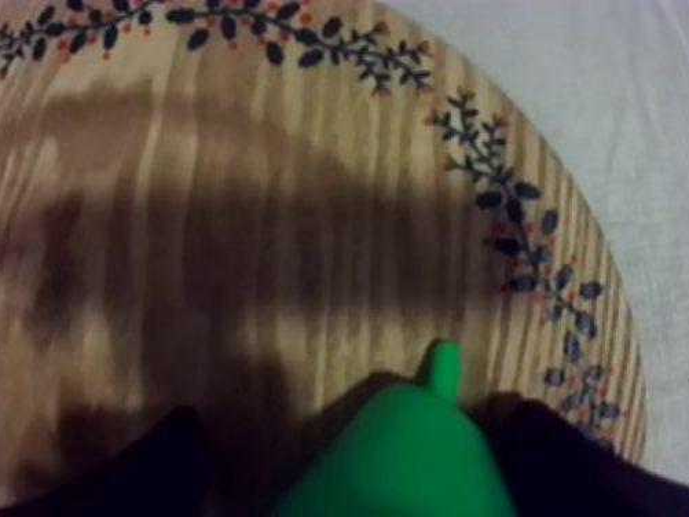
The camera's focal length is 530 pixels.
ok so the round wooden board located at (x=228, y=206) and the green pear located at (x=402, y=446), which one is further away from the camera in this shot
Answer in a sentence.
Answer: Of the round wooden board located at (x=228, y=206) and the green pear located at (x=402, y=446), the one farther from the camera is the round wooden board.
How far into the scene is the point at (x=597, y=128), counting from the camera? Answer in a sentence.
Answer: Looking through the camera, the point at (x=597, y=128) is about 170 millimetres away.
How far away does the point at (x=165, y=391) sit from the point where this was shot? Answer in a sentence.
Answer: By my estimate, the point at (x=165, y=391) is 150 millimetres from the camera.
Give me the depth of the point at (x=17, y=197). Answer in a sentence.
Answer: The depth of the point at (x=17, y=197) is 150 millimetres.
